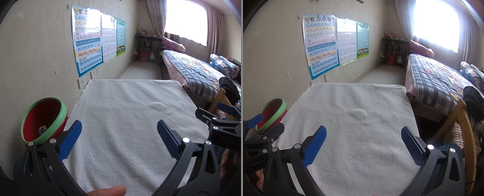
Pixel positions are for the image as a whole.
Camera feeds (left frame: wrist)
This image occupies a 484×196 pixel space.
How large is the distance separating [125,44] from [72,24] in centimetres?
124.3

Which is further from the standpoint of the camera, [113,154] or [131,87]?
[131,87]

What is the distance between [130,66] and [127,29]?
0.83 m

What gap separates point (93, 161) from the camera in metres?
0.18

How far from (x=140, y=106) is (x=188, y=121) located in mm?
201

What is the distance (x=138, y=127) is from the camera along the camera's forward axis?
26.8cm

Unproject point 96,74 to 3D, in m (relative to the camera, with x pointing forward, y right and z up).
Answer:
(0.900, -0.239, 0.204)

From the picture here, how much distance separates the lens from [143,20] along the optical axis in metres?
1.90

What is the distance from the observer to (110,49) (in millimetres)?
1057

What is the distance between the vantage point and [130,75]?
1.63 meters

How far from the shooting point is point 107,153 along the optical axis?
201mm

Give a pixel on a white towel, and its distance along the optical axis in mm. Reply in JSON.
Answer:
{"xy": [128, 120], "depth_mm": 289}

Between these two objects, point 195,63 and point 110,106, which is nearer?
point 110,106

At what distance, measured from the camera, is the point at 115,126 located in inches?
10.64

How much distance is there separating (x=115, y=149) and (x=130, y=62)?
202.6 centimetres

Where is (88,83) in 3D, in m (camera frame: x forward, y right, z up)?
(0.480, -0.169, 0.065)

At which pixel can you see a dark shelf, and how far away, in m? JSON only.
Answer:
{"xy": [148, 48], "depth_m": 2.210}

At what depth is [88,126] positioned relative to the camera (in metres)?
0.27

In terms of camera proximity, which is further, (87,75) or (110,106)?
(87,75)
